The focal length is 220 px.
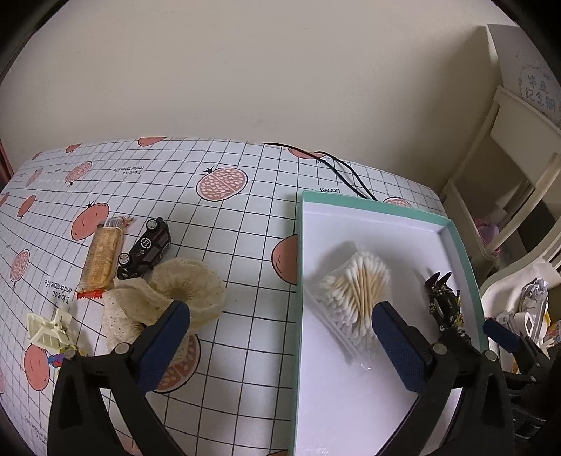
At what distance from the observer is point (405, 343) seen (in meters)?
0.071

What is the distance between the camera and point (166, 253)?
0.201 metres

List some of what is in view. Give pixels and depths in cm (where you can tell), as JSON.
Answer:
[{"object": "pale plastic clip", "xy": [49, 326]}, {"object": "cream knitted hat", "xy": [182, 291], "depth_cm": 16.6}, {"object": "teal-edged box", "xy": [459, 246], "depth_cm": 22.0}, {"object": "wrapped biscuit pack", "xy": [102, 260], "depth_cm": 15.9}, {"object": "black toy car", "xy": [146, 249], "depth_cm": 17.0}]

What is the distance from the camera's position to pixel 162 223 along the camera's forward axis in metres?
0.188

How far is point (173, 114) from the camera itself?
1.181 ft

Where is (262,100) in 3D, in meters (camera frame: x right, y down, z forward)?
(-0.033, -0.259, 0.336)

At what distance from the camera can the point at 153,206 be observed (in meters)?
0.234

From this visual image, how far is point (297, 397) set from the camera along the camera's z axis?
0.118 meters

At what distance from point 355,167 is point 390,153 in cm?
13.1

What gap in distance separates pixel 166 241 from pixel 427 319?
0.932 feet

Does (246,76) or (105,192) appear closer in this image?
(105,192)

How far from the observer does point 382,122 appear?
33.0 cm

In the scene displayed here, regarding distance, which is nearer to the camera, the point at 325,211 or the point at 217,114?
the point at 325,211

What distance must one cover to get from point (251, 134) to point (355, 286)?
0.359 meters

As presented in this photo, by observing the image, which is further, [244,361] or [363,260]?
[363,260]

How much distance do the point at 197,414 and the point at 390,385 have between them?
16.8 cm

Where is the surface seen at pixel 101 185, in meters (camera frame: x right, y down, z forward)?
(-0.284, -0.090, 0.248)

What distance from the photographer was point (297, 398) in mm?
116
